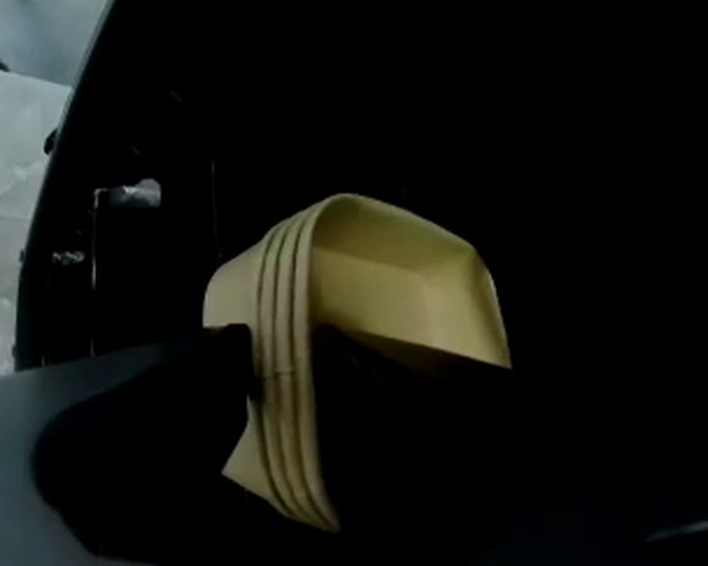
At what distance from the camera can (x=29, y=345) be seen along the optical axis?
1.611 ft

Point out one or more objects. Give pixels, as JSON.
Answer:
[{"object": "container", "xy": [387, 294]}]

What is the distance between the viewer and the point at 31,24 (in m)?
0.400

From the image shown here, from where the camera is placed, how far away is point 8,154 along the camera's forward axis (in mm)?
506

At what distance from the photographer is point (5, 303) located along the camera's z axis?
50.5 cm
